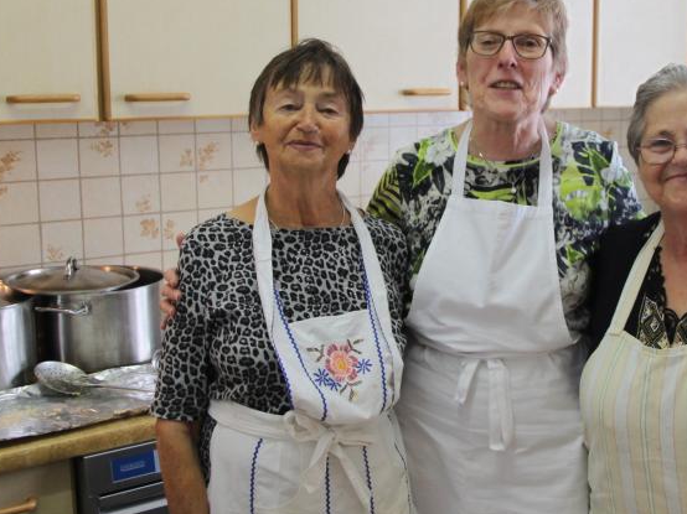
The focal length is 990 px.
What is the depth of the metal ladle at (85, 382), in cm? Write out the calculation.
Edge pixels: (34, 371), (152, 394)
True size ≈ 22.8 cm
Size in the image = √((152 - 34)² + (394 - 371)²) = 120 px
Depth = focal length · true size / size in the image = 990 · 22.8 / 120 = 188.1 cm
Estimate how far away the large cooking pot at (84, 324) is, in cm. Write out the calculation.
Edge pixels: (5, 282), (162, 282)
True size ≈ 31.6 cm
Size in the image = 162 - 5 = 157 px
Depth = focal length · true size / size in the image = 990 · 31.6 / 157 = 199.3 cm
